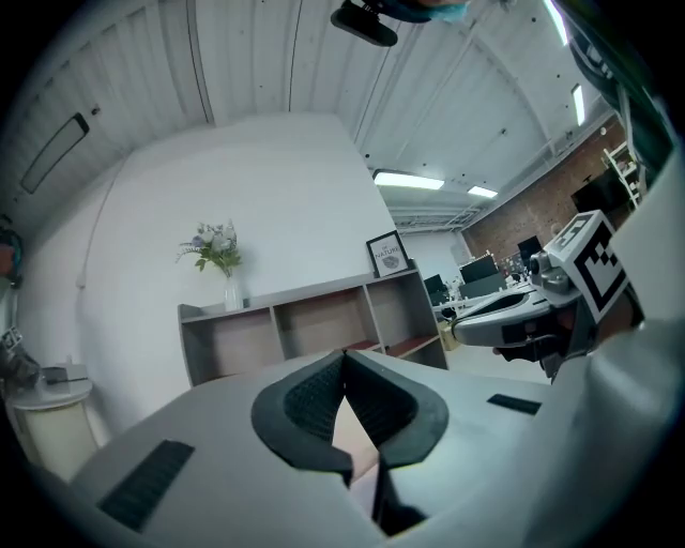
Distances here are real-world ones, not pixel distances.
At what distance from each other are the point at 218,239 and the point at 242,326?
33.3cm

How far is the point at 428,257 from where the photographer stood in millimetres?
4586

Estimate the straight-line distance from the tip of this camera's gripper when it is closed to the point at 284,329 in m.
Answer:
0.553

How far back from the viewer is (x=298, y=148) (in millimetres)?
921

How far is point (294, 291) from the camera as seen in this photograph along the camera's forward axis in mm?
634

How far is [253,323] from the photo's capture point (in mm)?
557

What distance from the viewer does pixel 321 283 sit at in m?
0.678

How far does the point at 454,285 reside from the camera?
118.87 inches

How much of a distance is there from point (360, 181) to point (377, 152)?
4.978 feet

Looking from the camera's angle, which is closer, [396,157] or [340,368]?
[340,368]

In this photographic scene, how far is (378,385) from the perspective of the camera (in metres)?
0.072

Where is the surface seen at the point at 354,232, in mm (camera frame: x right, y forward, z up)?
(55, 801, 200)

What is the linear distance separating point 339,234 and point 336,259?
13.3 centimetres

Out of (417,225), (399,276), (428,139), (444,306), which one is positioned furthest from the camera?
(417,225)

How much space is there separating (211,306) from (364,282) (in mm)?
603

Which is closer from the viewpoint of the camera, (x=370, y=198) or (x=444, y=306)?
(x=370, y=198)

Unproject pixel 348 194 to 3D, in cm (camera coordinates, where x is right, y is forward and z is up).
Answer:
(2.5, 87.8, 45.0)

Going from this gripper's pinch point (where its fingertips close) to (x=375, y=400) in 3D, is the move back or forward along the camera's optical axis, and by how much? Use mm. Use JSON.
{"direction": "back", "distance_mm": 36}

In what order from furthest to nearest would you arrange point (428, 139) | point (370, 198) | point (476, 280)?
point (476, 280) → point (428, 139) → point (370, 198)

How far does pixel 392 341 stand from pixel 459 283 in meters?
3.058

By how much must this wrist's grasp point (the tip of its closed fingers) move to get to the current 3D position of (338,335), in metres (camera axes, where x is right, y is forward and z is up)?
(-0.029, 0.519, -0.203)

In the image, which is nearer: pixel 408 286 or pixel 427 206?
pixel 408 286

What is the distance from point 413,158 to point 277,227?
101.72 inches

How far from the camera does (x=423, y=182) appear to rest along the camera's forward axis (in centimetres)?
200.1

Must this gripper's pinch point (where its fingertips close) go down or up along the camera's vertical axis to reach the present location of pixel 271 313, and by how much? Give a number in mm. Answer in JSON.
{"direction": "down", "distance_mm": 71}

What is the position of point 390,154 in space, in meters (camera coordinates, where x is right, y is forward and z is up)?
(0.673, 2.012, 1.719)

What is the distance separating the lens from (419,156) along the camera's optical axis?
213.4cm
